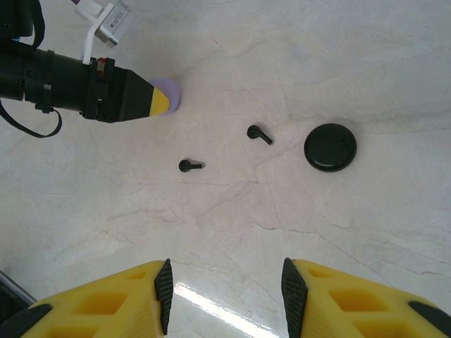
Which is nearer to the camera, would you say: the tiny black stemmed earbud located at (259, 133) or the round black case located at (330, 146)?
The round black case
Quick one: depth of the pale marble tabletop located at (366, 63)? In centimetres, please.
28.3 centimetres
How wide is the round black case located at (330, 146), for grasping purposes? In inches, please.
1.9 inches
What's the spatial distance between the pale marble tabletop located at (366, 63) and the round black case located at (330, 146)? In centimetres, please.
9.9 centimetres
